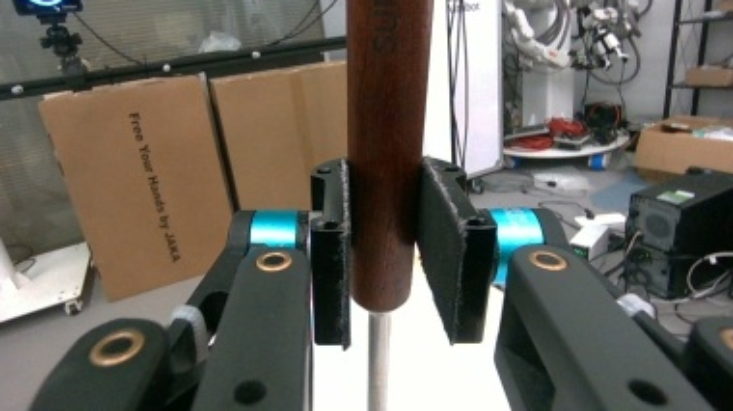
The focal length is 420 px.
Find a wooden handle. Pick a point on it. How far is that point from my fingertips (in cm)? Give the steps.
Where the fingertips would meet: pixel (374, 203), depth ~ 11.2 cm
Wooden handle: pixel (386, 130), depth ~ 9.6 cm
Ahead = object depth - fingertip depth = 9.6 - 11.2 = -1.6 cm
Right of the fingertips ~ 0.2 cm
Down from the fingertips ~ -1.8 cm
Total distance = sqrt(ahead**2 + right**2 + down**2) = sqrt((-1.6)**2 + 0.2**2 + (-1.8)**2) = 2.4 cm
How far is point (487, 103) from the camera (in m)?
2.560
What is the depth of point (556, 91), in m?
2.808
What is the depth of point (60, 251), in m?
2.391
